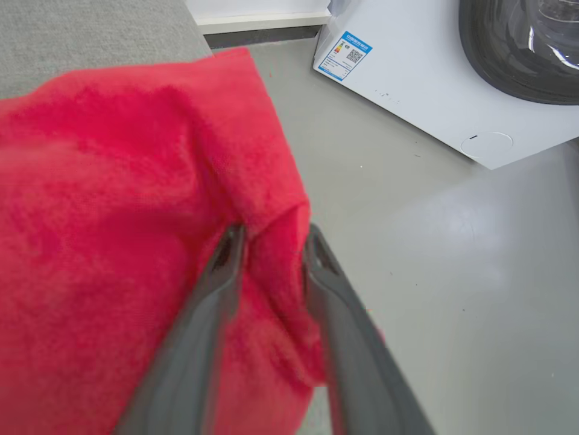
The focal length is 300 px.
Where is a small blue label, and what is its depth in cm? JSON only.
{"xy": [348, 52], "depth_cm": 64.0}
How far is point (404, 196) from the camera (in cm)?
71.5
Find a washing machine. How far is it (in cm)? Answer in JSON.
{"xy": [512, 74], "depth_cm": 53.5}
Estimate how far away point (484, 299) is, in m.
0.701
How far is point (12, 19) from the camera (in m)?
0.137
